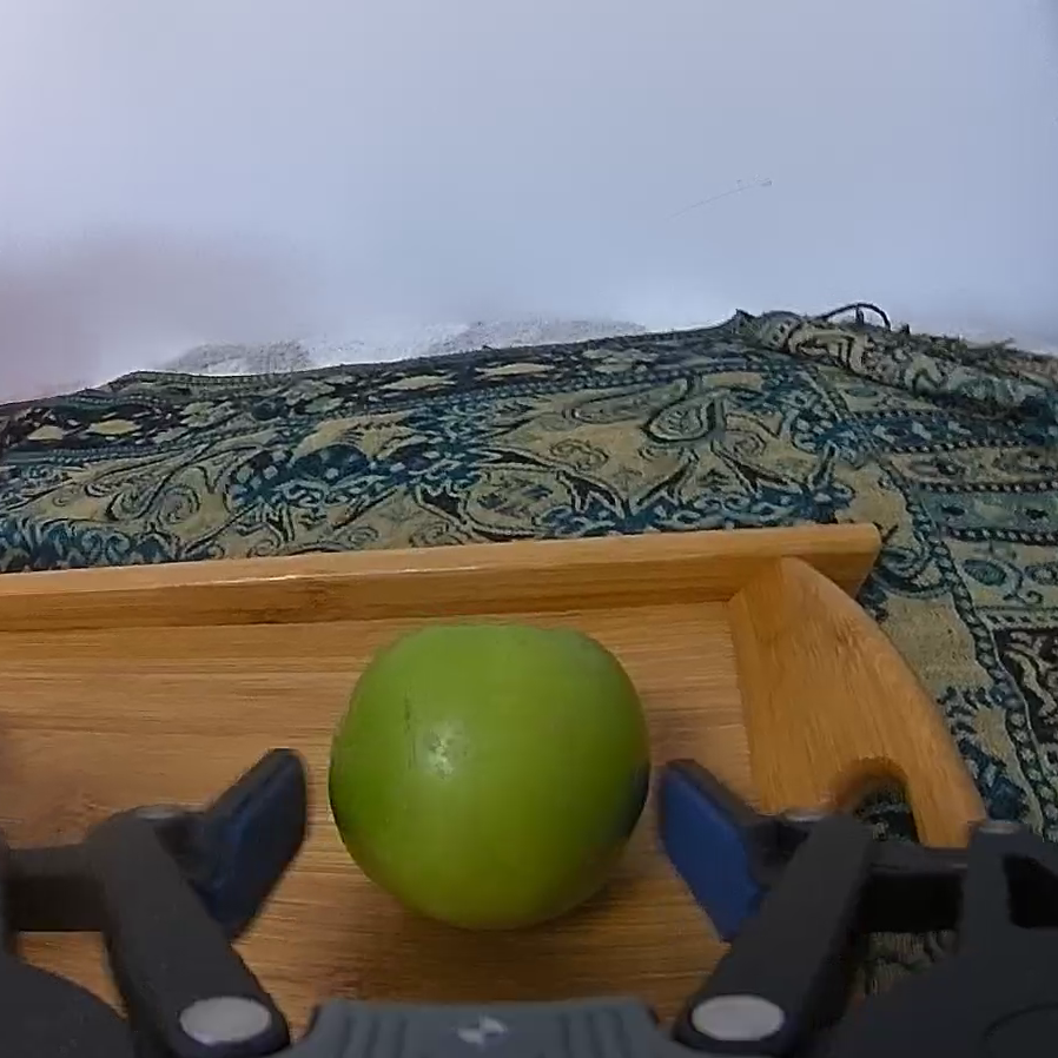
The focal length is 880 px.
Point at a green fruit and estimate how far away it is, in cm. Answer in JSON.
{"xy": [485, 786], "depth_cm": 11.9}
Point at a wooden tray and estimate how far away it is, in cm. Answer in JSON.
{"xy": [73, 696], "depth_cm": 23.6}
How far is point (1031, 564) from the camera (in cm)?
24.2
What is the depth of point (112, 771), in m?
0.21
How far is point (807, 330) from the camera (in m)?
0.39
